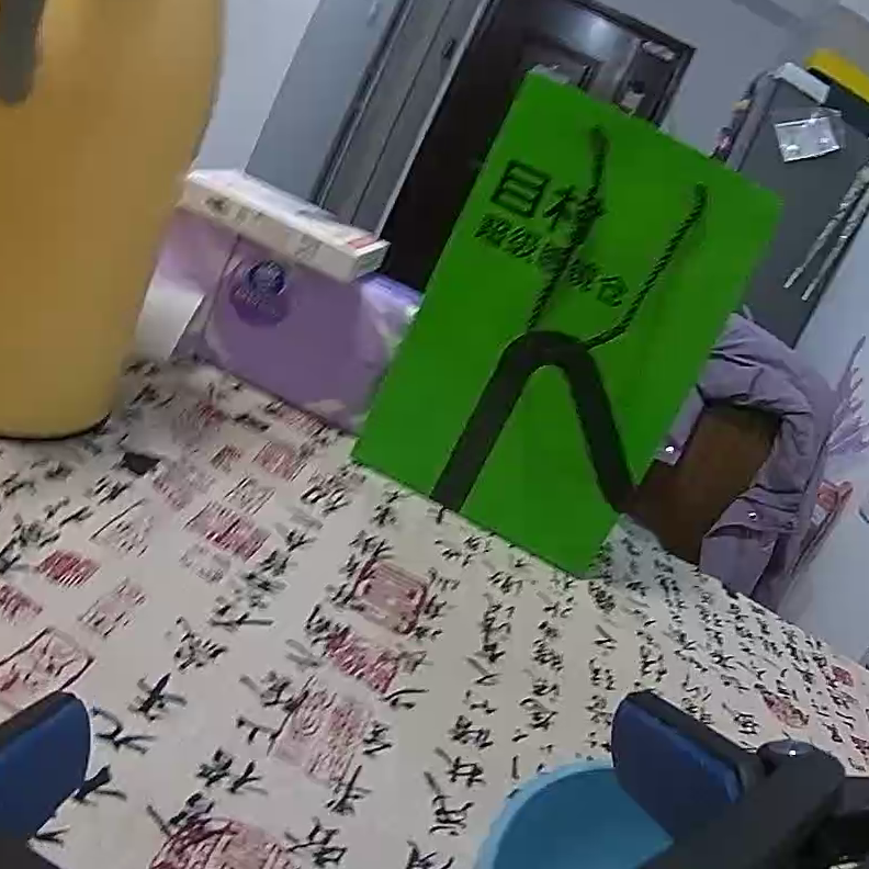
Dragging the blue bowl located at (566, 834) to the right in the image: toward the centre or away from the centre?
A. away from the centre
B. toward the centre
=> A
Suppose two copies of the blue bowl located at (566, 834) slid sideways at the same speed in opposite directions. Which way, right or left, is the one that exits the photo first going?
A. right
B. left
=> A
